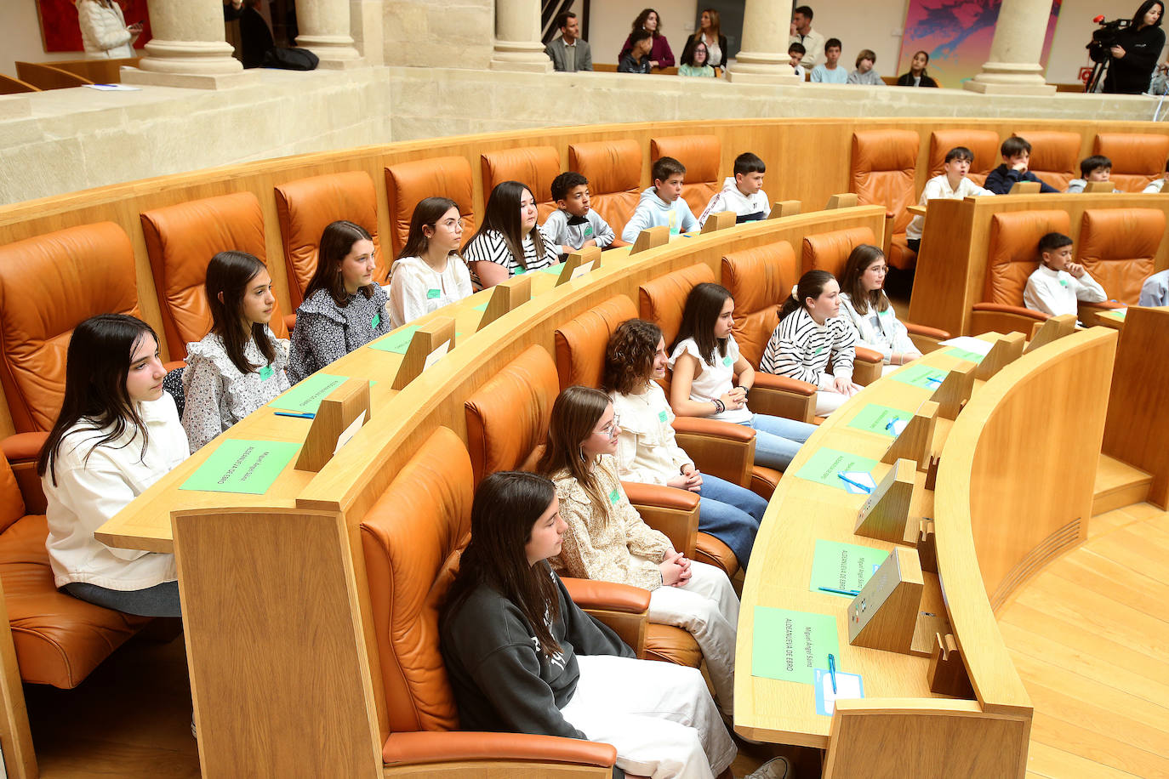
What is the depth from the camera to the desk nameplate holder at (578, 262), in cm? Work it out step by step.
Edges: (556, 281), (600, 262)
Actual size parallel to the image plane ≈ 16.2 cm
Apparent size = √((600 − 556)² + (281 − 262)²) = 48 px
Focal length ≈ 930 px
Depth = focal length × actual size / apparent size = 930 × 16.2 / 48 = 313.9 cm
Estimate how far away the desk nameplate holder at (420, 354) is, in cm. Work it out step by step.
Edges: (391, 385), (455, 335)
Actual size parallel to the image plane ≈ 18.9 cm
Apparent size = √((455 − 391)² + (385 − 335)²) = 81 px
Depth = focal length × actual size / apparent size = 930 × 18.9 / 81 = 217.0 cm
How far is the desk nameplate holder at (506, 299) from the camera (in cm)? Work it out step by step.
Edges: (476, 330), (530, 296)
Actual size parallel to the image plane ≈ 17.9 cm
Apparent size = √((530 − 476)² + (330 − 296)²) = 64 px
Depth = focal length × actual size / apparent size = 930 × 17.9 / 64 = 260.1 cm
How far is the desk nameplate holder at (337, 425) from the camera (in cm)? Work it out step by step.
Edges: (370, 387), (295, 466)
Actual size parallel to the image plane ≈ 20.0 cm
Apparent size = √((370 − 295)² + (466 − 387)²) = 109 px
Depth = focal length × actual size / apparent size = 930 × 20.0 / 109 = 170.6 cm
